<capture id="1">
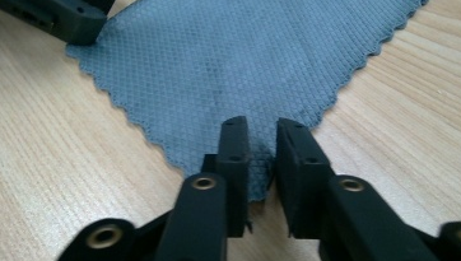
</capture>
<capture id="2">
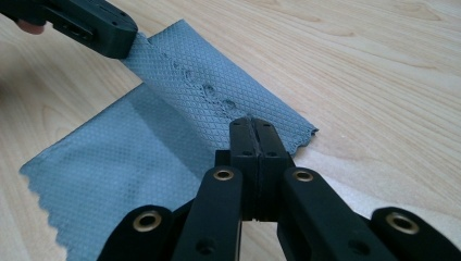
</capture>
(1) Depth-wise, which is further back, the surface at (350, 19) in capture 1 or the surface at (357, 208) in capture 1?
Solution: The surface at (350, 19) in capture 1.
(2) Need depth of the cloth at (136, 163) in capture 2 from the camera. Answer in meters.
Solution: 0.153 meters.
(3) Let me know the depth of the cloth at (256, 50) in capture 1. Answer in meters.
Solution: 0.144 meters.
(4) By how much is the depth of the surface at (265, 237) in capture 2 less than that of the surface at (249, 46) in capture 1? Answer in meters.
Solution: 0.022 meters.
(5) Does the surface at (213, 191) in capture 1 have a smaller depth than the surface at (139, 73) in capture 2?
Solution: Yes.
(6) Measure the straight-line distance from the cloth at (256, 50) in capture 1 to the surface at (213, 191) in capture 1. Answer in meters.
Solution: 0.099 meters.
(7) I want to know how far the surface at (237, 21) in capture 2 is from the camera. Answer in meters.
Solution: 0.226 meters.
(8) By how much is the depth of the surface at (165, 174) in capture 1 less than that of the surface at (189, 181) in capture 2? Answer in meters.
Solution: 0.030 meters.
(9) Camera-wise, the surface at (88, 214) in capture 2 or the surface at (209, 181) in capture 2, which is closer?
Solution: The surface at (209, 181) in capture 2.
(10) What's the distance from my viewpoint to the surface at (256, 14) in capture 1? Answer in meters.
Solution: 0.157 meters.
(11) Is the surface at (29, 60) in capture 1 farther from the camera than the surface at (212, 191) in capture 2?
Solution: Yes.
